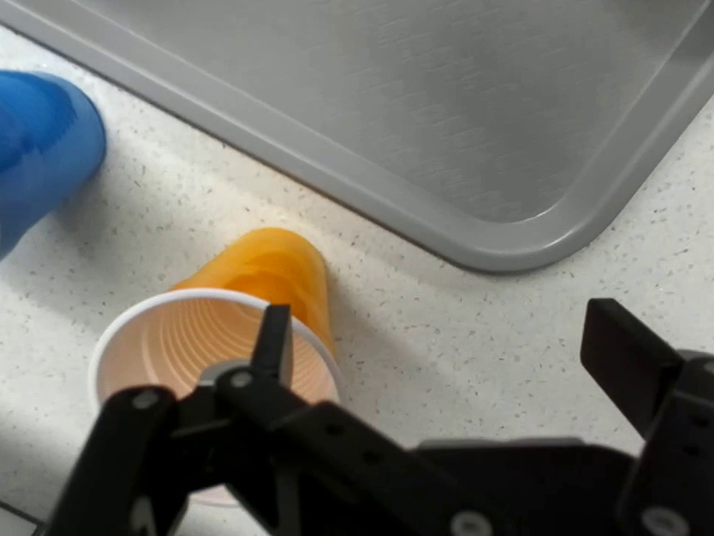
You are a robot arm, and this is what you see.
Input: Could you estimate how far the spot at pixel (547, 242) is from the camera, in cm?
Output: It's about 27.2 cm away.
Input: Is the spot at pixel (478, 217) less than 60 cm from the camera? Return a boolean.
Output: True
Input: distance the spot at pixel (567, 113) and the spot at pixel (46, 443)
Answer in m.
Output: I get 0.369 m.
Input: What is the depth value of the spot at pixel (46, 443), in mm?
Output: About 351 mm.
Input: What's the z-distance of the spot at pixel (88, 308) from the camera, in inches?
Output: Approximately 12.3 in.
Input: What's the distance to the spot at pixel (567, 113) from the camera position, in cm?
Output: That's 25.8 cm.
